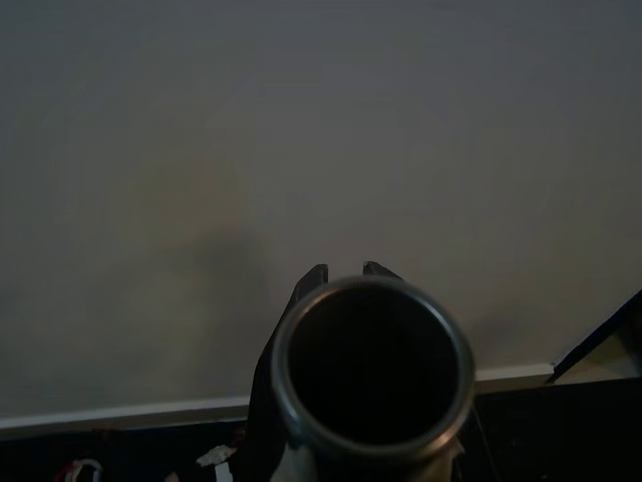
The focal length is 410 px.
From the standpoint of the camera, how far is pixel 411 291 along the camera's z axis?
66 mm

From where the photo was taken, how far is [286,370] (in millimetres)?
66

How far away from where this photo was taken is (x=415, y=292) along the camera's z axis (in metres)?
0.066

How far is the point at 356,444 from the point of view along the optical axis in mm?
62

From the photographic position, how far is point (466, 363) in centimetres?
6.2

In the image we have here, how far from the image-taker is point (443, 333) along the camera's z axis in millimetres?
63

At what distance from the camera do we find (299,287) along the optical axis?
0.290ft
